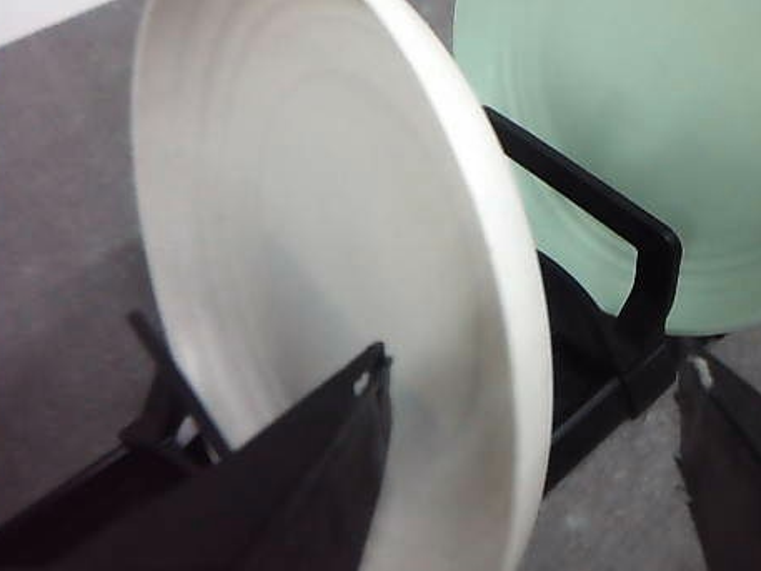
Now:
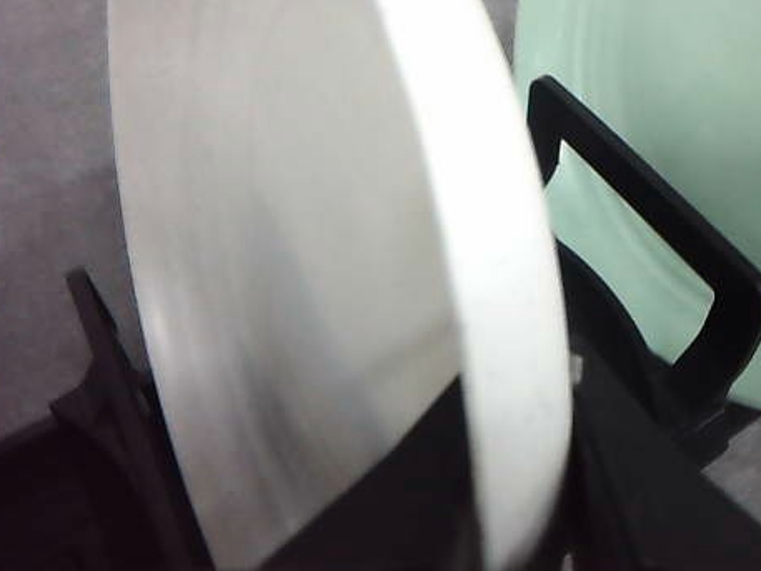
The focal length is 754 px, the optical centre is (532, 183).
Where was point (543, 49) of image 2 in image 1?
[479, 85]
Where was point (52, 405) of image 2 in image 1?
[121, 434]
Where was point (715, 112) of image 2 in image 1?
[622, 112]
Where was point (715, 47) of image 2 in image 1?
[613, 61]
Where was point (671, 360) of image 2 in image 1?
[617, 312]
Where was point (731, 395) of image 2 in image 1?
[667, 329]
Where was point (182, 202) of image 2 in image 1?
[204, 250]
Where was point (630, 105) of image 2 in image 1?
[557, 119]
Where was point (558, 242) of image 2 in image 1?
hidden
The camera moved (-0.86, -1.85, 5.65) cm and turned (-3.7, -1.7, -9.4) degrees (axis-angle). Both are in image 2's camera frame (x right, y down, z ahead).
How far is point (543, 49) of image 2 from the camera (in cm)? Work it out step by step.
Match in image 1: (479, 85)
Lens distortion: small
Without the rotation = (479, 85) rotated by (3.7, 1.7, 9.4) degrees = (522, 30)
Shift in x = 522 - 543 = -21 px
Pixels from centre = 522 - 532 = -10 px
Depth = (focal length * move right - pixels from centre * move ahead) / shift = (754 * (-0.86) - (-10) * 5.65) / (-21) = (-648.44 - (-56.5)) / (-21) = -591.94 / (-21) = 28.2 cm
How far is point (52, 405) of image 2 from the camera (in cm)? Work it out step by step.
Match in image 1: (121, 434)
Lens distortion: small
Without the rotation = (121, 434) rotated by (3.7, 1.7, 9.4) degrees = (126, 312)
Shift in y = 312 - 405 = -93 px
Pixels from centre = 312 - 183 = 129 px
Depth = (focal length * move down - pixels from centre * move ahead) / shift = (754 * (-1.85) - 129 * 5.65) / (-93) = (-1394.9 - 728.85) / (-93) = -2123.75 / (-93) = 22.8 cm
